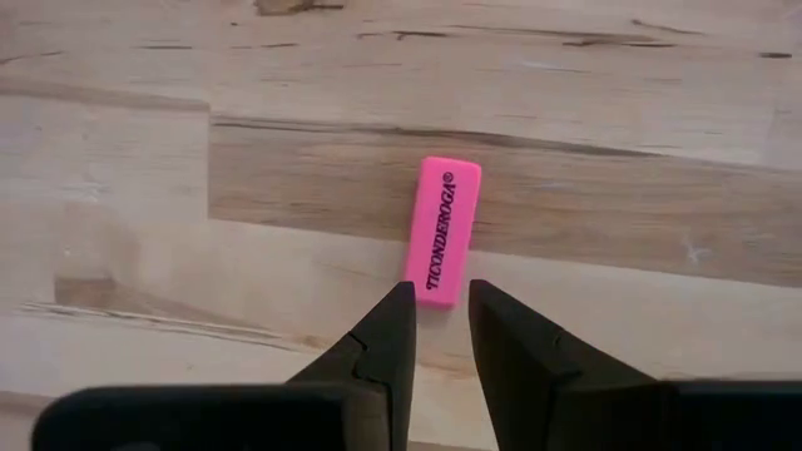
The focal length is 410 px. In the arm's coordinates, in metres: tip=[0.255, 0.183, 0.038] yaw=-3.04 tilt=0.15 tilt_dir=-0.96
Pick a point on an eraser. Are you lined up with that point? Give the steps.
Eraser: at (446, 231)
Going straight down, the gripper lands at: (445, 252)
Gap right in the picture ≈ 0.000 m
Gap up in the picture ≈ 0.008 m
Picture right, in the arm's axes = (cos(yaw), sin(yaw)) = (cos(-3.04), sin(-3.04)) = (-0.995, -0.101)
Picture up, in the arm's axes = (-sin(yaw), cos(yaw)) = (0.101, -0.995)
Move = gap right × picture right + gap up × picture up = 0.000 × (-0.995, -0.101) + 0.008 × (0.101, -0.995) = (0.001, -0.008) m
Target = tip + move = (0.255, 0.183) + (0.001, -0.008) = (0.256, 0.175) m
Distance to move = √(0.001² + (-0.008)²) = 0.008 m
Lined up (within 0.02 m)? 0.008 < 0.02, so yes
